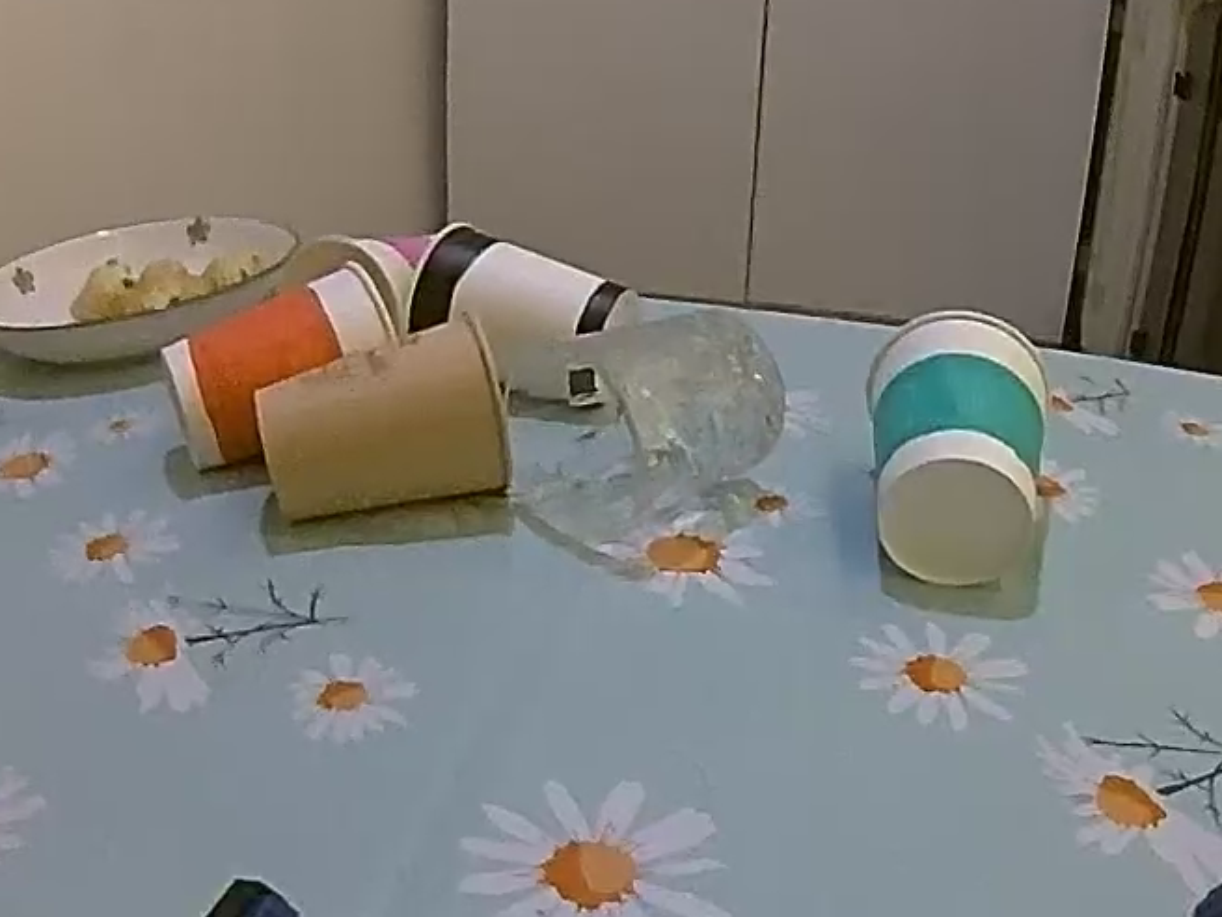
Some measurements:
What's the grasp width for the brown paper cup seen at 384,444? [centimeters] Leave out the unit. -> 6.0
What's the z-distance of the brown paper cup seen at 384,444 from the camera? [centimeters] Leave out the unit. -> 39.5
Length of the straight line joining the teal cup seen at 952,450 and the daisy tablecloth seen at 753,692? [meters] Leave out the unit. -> 0.106
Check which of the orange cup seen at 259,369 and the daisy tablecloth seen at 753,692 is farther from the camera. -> orange cup
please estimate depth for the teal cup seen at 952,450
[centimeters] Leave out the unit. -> 37.5
